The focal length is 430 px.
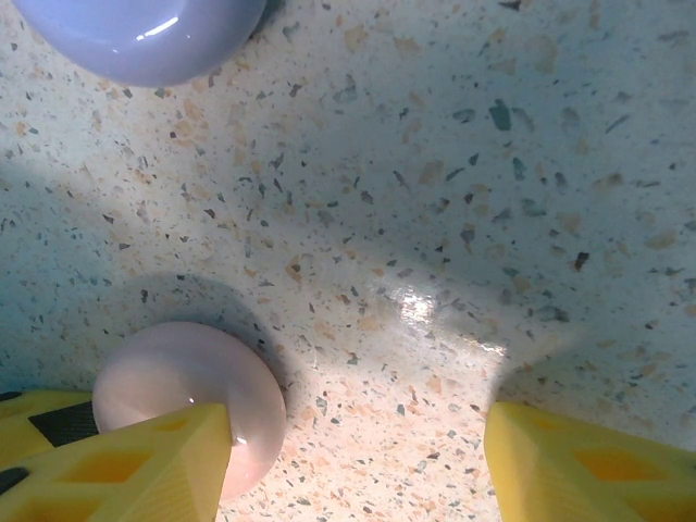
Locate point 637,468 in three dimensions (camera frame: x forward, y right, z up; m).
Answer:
(0.066, 0.045, -0.032)

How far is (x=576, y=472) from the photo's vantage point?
0.061 meters

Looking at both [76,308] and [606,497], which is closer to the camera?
[606,497]

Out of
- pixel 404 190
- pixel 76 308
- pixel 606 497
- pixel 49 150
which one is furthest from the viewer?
pixel 76 308

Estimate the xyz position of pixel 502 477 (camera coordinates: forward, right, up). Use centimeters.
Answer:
(8.3, 3.0, -4.2)

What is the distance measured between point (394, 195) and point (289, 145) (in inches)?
0.90

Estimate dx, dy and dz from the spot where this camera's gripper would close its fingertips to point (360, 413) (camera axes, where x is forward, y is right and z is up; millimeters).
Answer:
(14, 1, -3)

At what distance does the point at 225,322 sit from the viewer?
10.9 centimetres

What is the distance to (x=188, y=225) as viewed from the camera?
0.327 feet

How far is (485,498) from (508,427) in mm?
38

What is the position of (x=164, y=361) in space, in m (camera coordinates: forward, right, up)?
(0.095, -0.042, -0.022)

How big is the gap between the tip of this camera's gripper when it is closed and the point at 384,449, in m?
0.022

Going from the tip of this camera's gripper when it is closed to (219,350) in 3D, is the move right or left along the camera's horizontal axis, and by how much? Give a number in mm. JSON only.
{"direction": "left", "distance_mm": 31}

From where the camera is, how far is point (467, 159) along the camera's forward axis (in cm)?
7.5

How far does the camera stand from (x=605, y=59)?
0.207ft

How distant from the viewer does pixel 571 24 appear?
0.206 feet

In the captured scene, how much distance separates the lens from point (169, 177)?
0.096 meters

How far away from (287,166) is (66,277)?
0.263 ft

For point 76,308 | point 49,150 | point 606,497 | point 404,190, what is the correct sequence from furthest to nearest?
point 76,308, point 49,150, point 404,190, point 606,497

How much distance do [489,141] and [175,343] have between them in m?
0.079

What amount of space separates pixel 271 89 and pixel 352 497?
0.357 feet

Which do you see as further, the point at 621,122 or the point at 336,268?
the point at 336,268

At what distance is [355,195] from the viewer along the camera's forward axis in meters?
0.084

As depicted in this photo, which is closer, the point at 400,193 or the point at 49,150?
the point at 400,193

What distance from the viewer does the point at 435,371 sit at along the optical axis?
9.5cm

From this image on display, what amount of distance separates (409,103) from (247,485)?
0.093 meters

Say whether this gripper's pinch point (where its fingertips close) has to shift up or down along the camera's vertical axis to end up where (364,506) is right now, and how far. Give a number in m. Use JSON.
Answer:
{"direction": "down", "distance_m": 0.034}
